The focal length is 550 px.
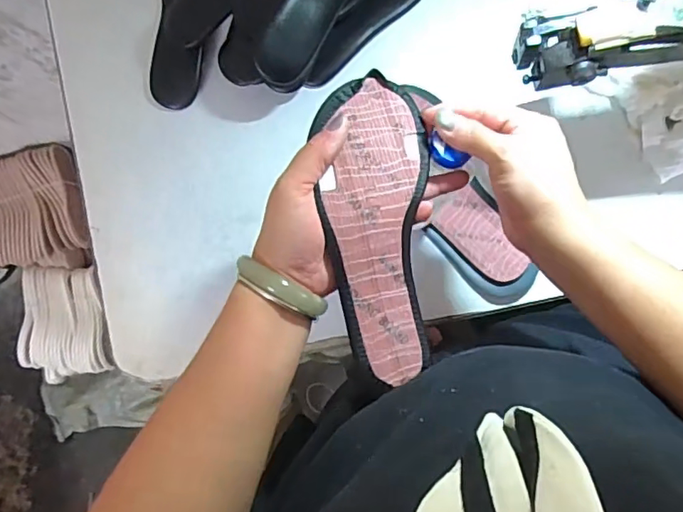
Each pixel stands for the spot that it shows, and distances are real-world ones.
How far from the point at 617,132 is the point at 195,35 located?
1.463 feet

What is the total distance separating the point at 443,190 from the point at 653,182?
28.0cm

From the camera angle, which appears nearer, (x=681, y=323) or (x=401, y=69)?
(x=681, y=323)

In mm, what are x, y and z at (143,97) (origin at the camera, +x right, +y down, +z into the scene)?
(-215, -174, 614)

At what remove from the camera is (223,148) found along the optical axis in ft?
1.997

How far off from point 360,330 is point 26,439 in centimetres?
145.1

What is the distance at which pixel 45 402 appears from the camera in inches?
57.77

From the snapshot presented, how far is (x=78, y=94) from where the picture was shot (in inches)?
24.88

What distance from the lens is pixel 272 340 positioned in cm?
36.0

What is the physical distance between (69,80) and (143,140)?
115 mm

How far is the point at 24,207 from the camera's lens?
47.32 inches

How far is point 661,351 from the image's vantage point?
30.4 centimetres

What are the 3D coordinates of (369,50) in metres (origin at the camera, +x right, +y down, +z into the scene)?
(0.031, -0.219, 0.581)

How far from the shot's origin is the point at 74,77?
0.631 m

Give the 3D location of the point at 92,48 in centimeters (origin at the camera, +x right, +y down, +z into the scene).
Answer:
(-27.2, -22.8, 62.1)

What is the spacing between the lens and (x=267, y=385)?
1.160 feet

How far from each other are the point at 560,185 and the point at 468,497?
0.233 m

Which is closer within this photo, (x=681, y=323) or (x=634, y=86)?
(x=681, y=323)

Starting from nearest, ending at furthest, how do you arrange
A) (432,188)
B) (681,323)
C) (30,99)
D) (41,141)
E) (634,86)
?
(681,323)
(432,188)
(634,86)
(30,99)
(41,141)

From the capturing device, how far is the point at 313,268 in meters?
0.369

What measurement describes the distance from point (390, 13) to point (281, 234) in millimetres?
341

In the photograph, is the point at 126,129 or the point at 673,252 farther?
the point at 126,129

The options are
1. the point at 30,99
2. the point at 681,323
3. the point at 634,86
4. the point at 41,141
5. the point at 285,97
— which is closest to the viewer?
the point at 681,323
